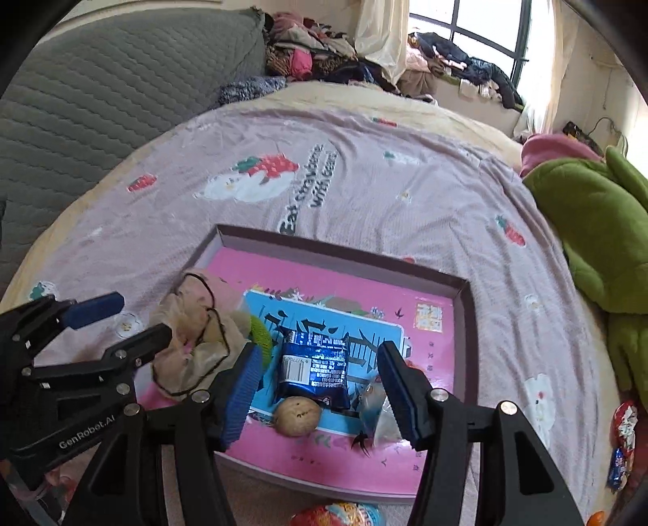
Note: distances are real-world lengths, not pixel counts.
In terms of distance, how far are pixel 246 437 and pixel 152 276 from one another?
21.4cm

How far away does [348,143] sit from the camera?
0.46 metres

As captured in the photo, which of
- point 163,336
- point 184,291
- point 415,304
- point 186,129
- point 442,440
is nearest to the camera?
point 442,440

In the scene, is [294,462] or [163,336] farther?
[294,462]

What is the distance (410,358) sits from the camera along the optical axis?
8.57 inches

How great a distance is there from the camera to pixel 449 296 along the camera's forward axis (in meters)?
0.25

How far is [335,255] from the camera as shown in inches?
10.52

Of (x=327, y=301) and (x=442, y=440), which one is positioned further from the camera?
(x=327, y=301)

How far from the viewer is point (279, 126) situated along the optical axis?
52.4cm

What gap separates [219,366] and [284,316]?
93 mm

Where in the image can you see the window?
[486, 32]

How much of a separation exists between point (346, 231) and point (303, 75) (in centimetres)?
142.5

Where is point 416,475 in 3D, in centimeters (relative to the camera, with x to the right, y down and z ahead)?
(7.9, 16.1, 15.0)

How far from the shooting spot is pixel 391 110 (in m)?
0.77

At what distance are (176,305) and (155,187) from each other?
333mm

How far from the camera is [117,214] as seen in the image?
32.0 centimetres

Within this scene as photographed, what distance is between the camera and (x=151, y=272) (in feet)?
0.84

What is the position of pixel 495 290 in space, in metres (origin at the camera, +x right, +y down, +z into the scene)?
(0.229, 0.010, 0.269)
